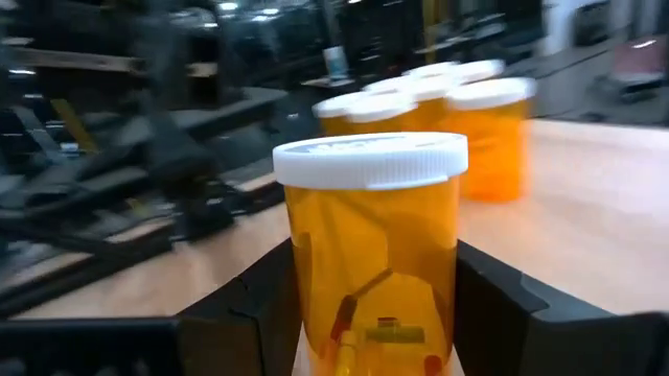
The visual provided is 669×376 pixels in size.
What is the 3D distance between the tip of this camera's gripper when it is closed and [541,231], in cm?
11.5

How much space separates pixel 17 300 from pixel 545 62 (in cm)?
450.0

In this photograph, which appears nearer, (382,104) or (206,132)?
(382,104)

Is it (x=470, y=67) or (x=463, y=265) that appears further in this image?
(x=470, y=67)

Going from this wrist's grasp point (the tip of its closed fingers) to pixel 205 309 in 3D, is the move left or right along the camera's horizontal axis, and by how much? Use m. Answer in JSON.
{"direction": "left", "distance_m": 0.035}

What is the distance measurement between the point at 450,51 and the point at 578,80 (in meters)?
1.602

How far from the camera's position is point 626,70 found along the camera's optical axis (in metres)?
2.847

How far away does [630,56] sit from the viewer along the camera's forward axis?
2.825 meters

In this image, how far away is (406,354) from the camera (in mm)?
85

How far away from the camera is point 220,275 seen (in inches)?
18.76

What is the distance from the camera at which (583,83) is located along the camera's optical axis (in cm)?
324.5

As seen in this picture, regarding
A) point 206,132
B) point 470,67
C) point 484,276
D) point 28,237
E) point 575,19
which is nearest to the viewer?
point 484,276

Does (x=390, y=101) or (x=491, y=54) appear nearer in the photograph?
(x=390, y=101)

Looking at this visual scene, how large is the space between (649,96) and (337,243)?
3572mm

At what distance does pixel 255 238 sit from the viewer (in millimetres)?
546

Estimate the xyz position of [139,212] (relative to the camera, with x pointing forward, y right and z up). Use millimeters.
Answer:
(773, -462, -56)

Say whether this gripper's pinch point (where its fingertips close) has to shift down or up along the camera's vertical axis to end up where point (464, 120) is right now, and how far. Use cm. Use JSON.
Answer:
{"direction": "up", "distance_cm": 5.7}

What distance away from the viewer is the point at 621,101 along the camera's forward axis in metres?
2.682

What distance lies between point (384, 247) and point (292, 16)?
11.749 ft

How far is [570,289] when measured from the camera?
0.458ft

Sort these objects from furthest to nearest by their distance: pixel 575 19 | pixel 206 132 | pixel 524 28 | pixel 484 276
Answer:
pixel 575 19, pixel 524 28, pixel 206 132, pixel 484 276

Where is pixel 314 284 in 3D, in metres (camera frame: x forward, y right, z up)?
(0.082, -0.007, -0.023)

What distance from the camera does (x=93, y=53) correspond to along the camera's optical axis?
8.30 inches

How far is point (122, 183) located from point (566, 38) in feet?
14.577

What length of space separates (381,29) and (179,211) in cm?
210.7

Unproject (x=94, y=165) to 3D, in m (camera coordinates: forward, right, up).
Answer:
(0.919, -0.674, 0.062)

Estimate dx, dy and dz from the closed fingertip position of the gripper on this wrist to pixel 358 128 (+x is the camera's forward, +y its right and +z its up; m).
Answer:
(0.116, 0.000, 0.058)
